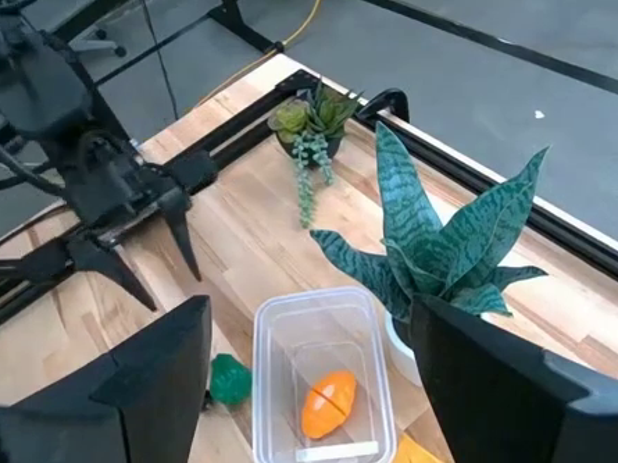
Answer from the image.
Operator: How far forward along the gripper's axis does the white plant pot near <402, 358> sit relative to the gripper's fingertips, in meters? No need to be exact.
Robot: Looks like 0.27 m.
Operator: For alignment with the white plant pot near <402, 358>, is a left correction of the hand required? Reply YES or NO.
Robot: NO
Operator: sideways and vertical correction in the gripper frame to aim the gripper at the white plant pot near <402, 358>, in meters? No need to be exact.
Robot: Go 0.11 m right and 0.21 m down.
